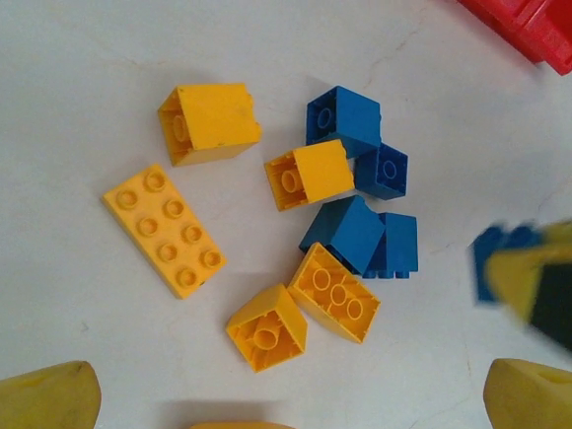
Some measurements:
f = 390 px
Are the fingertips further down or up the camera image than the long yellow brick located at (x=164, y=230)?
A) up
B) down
B) down
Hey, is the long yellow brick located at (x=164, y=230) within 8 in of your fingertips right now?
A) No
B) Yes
B) Yes
